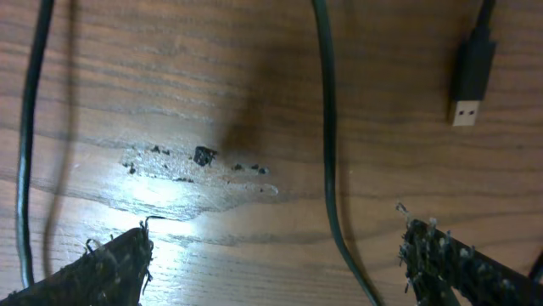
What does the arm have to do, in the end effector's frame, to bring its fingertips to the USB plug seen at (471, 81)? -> right 98 mm, up 47 mm, forward 63 mm
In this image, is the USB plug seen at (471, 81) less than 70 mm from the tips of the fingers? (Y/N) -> N
